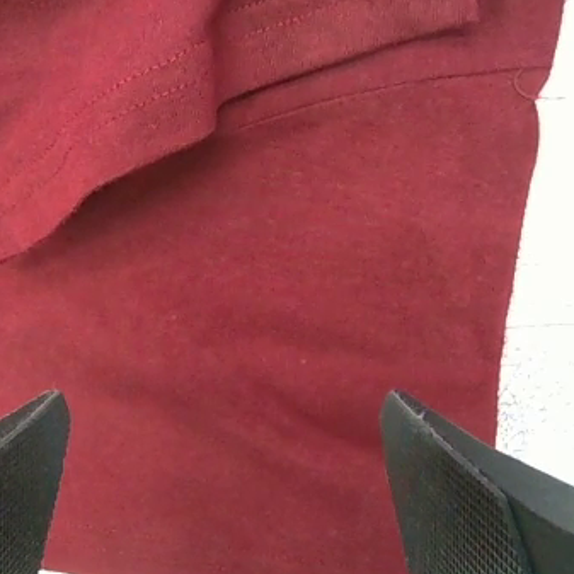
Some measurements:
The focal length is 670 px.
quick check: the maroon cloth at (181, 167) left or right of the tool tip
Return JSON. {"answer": "left"}
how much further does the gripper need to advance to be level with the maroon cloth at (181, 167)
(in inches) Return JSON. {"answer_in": 3.5}
